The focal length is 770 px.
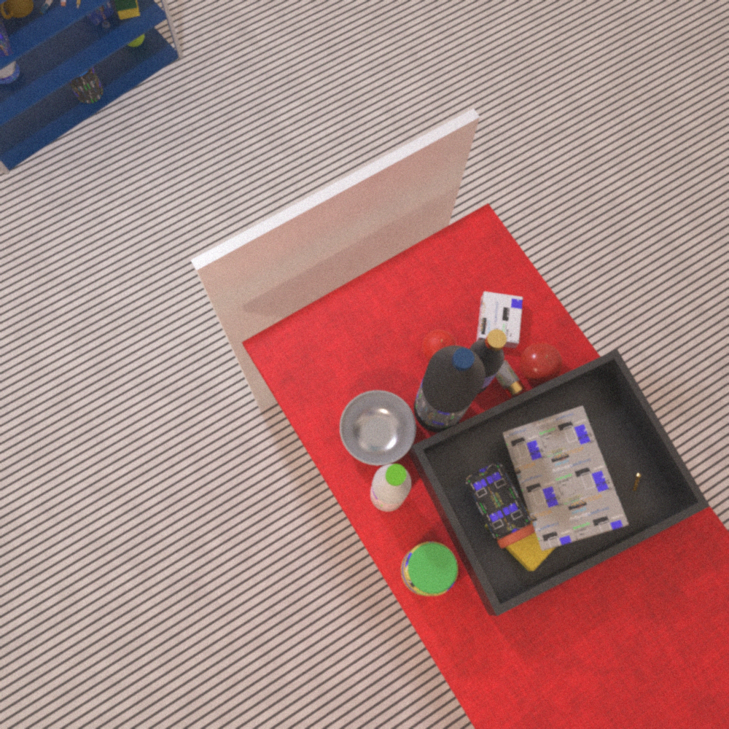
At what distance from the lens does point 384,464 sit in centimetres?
130.5

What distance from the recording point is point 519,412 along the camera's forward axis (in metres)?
1.381

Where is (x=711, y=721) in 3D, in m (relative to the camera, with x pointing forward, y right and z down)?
(1.246, 0.560, 0.577)

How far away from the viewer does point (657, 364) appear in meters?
2.323

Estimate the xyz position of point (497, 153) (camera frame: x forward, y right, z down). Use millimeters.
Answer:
(2515, 434, -688)

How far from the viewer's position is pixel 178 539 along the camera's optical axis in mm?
2142

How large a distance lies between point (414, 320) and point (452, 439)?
23.5cm

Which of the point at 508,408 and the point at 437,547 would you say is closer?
the point at 437,547

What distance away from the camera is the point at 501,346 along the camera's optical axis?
1175mm

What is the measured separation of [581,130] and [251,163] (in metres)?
1.088

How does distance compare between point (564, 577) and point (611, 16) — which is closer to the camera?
point (564, 577)

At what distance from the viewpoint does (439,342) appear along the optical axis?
1358mm

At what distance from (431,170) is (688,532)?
0.796 meters

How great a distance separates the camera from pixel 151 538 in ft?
7.024

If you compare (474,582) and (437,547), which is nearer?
(437,547)

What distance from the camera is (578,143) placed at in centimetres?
253.3

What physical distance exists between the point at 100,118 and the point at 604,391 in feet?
6.273
